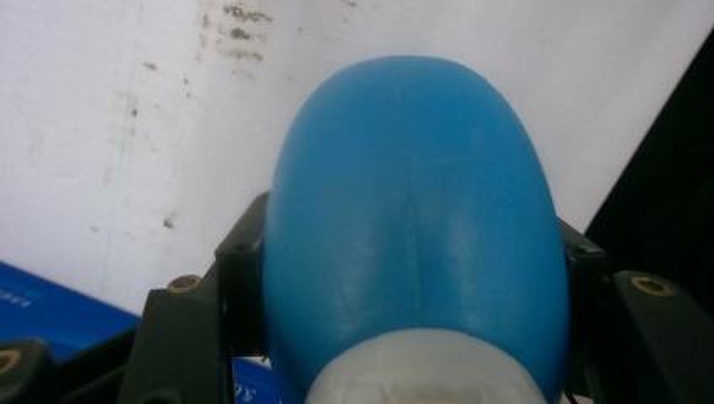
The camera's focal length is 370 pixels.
Is the bottle near (413,209) farther from the camera than the point at (687,199), or is it the other way around?

The point at (687,199).

In terms of distance from the camera, by what margin does the point at (689,194) exceed the point at (532,300)? Round it. Say it as you would aloud.

Twenty-three centimetres.

Looking at this photo, would you say the point at (568,152) is nearer to the camera than the point at (280,234)?

No.

